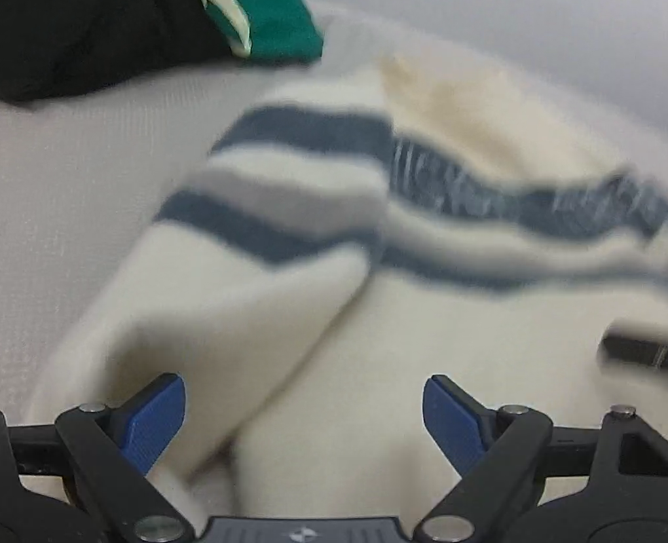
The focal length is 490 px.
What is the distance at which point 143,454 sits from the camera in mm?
104

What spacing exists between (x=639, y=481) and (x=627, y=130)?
2.621 ft

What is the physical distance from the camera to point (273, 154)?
32.6 centimetres

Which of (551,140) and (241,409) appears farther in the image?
(551,140)

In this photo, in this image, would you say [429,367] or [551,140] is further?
[551,140]

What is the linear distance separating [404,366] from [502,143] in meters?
0.32

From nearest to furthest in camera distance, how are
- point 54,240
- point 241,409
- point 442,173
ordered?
point 241,409, point 54,240, point 442,173

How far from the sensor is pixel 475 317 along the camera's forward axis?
0.30 meters

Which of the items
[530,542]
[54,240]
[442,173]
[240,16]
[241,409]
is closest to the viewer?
[530,542]

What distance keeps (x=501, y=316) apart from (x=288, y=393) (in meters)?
0.15

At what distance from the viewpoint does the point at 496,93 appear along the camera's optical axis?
0.53 m

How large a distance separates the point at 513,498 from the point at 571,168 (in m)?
0.50

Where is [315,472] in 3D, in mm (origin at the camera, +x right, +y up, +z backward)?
(-8, -87, -201)

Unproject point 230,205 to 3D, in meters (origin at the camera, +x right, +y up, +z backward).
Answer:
(-0.060, 0.038, -0.284)

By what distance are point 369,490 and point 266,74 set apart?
1.618ft

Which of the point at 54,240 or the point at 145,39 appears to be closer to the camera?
the point at 54,240

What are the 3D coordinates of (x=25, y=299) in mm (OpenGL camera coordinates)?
(-172, -15, -237)

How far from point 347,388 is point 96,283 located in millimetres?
152

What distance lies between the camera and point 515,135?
1.617 feet

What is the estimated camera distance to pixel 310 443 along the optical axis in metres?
0.21

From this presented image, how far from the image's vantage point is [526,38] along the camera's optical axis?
1.52 m

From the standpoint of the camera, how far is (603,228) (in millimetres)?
421

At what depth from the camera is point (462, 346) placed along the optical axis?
27.7 cm
